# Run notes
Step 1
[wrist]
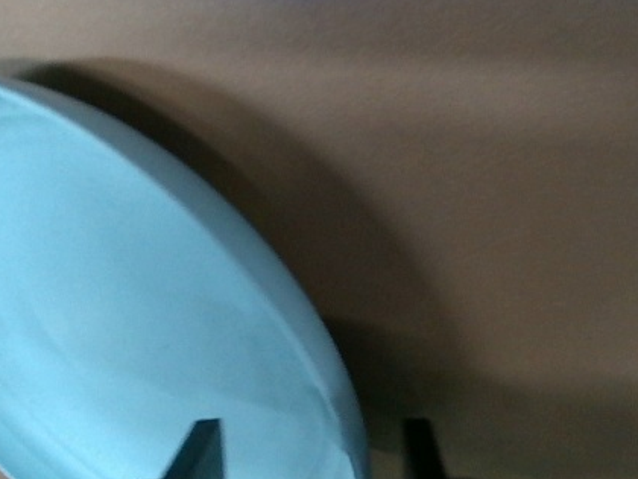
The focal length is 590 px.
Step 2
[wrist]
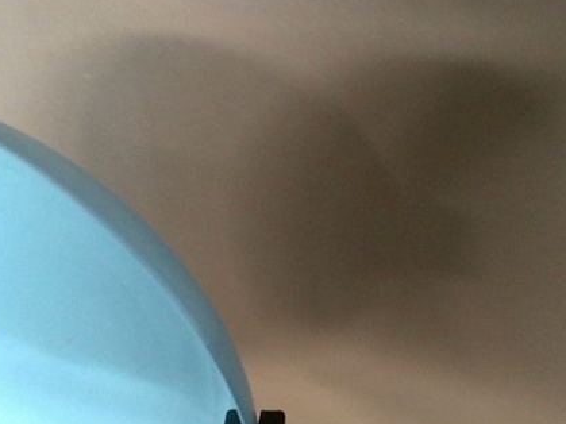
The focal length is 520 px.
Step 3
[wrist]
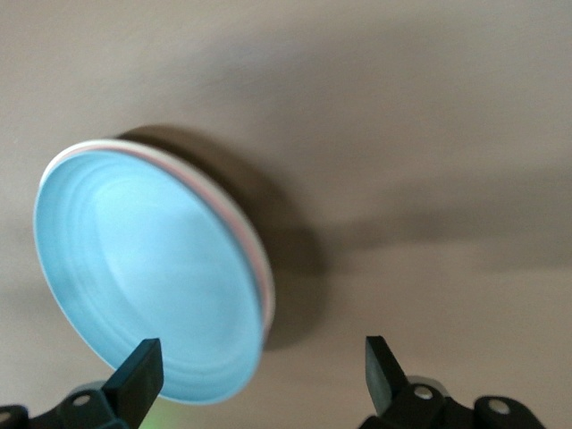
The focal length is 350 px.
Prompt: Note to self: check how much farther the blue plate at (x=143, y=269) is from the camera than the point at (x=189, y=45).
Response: 8.0 centimetres.

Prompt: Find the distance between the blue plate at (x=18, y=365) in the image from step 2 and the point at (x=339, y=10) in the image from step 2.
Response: 17.8 centimetres.

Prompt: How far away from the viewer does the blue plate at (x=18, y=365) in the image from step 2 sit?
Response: 19.1 centimetres.

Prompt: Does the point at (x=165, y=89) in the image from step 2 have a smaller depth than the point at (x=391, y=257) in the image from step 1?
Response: No.

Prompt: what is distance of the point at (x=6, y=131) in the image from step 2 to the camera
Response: 12.5 centimetres.

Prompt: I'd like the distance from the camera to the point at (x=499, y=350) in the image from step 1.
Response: 13.6 centimetres.

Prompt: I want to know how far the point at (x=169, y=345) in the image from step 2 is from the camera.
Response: 16.0 centimetres.

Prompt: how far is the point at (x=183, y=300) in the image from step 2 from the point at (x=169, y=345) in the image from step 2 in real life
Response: 4.3 centimetres.

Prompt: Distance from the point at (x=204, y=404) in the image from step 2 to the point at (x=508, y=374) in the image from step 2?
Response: 14.4 centimetres.

